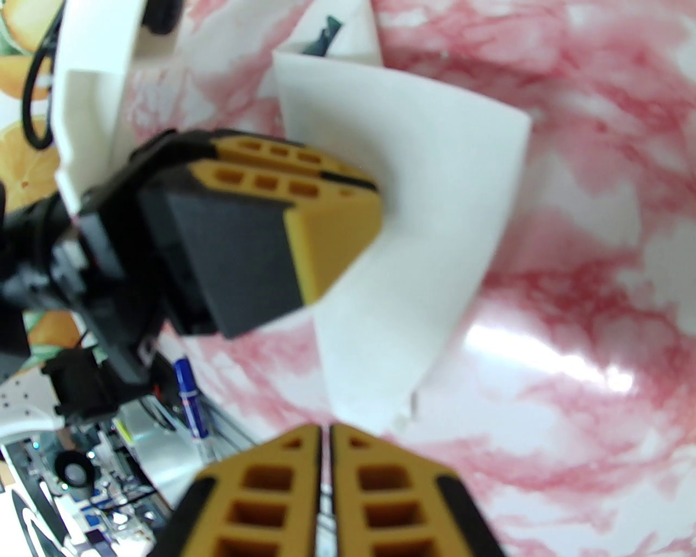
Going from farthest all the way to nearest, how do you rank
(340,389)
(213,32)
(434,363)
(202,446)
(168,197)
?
(202,446), (213,32), (340,389), (434,363), (168,197)

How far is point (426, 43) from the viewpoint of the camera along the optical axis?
124 millimetres

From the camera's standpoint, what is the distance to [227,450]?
32.1 centimetres

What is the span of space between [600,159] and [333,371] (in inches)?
6.30

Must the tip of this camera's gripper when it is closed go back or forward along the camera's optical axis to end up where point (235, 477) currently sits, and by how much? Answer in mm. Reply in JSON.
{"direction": "back", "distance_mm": 30}

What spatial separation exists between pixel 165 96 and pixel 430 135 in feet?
0.854

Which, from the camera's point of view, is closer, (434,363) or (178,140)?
(178,140)

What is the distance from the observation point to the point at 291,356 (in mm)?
216

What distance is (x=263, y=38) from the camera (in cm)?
18.2

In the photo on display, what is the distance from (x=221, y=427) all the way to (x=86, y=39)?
33.6 centimetres

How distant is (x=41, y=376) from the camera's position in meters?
0.273

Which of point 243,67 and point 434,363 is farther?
point 243,67

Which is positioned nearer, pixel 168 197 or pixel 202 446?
pixel 168 197

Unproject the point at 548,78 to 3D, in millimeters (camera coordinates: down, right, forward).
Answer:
(-65, 79, 96)

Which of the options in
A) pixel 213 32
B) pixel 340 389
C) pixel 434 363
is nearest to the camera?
pixel 434 363

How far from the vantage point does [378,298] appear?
155mm

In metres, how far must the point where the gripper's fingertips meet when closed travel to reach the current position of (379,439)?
0.018

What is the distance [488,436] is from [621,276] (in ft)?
0.301

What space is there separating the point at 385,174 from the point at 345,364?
0.317 feet

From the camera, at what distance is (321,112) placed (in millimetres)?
145

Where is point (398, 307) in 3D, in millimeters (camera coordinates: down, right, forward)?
(19, 30, 149)

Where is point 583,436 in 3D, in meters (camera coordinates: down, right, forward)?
(0.073, 0.107, 0.106)

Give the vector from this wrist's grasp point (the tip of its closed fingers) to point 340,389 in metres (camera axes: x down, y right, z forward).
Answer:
(0.020, 0.005, 0.098)

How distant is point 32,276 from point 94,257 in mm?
65

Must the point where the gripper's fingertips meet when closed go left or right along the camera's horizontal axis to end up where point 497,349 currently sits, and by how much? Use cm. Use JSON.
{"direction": "right", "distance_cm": 6.6}

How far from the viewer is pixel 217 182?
10.1 cm

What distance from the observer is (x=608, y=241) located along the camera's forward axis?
95mm
